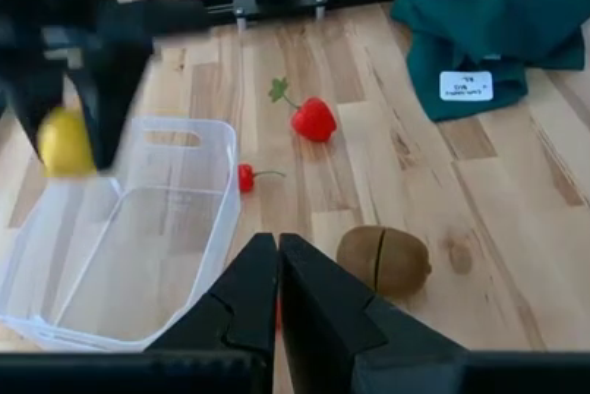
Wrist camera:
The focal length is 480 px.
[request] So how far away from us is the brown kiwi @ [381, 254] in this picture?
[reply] The brown kiwi @ [381, 254] sits about 0.338 m away.
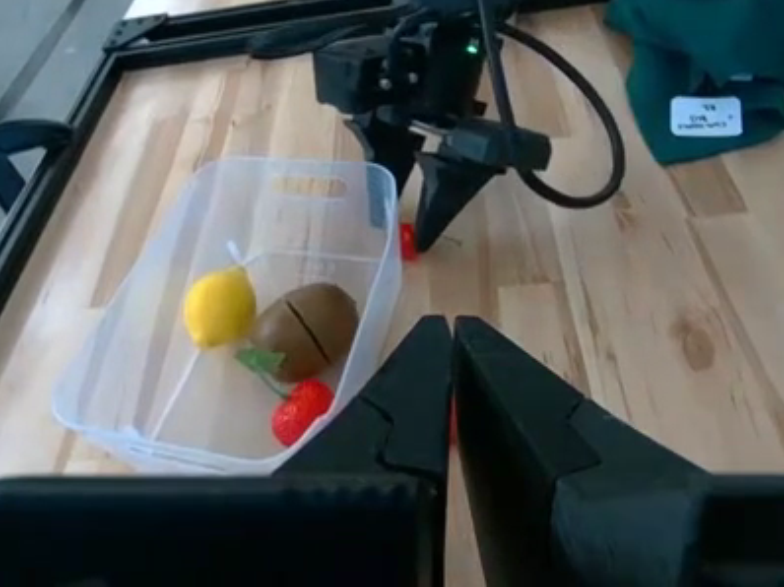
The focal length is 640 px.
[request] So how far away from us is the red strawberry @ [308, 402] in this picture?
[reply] The red strawberry @ [308, 402] sits about 0.377 m away.
